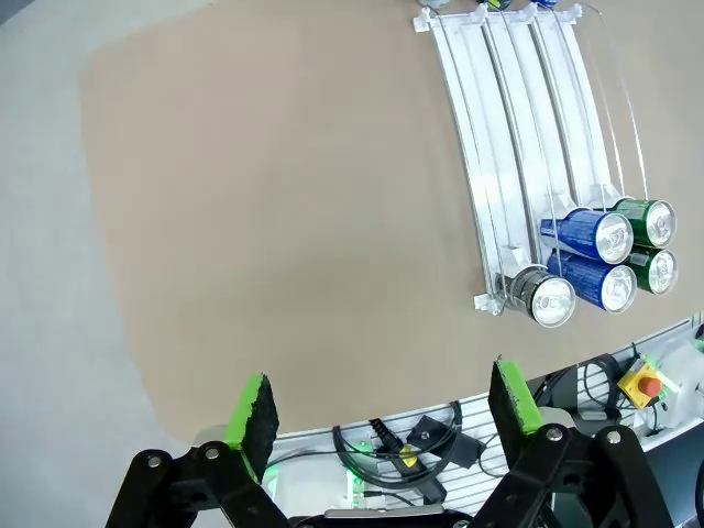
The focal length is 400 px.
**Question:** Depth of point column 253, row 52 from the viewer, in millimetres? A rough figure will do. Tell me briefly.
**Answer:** Approximately 435 millimetres.

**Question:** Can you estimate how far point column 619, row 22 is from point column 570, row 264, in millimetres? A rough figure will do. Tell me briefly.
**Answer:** approx 406 millimetres

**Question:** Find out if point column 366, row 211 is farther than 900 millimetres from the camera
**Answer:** No

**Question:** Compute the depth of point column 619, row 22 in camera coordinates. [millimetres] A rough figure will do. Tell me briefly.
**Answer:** 424 millimetres, roughly.

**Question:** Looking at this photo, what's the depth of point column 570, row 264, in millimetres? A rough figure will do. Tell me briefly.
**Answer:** It's about 417 millimetres away.

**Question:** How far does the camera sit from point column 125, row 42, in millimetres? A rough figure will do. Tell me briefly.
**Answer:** About 428 millimetres from the camera.

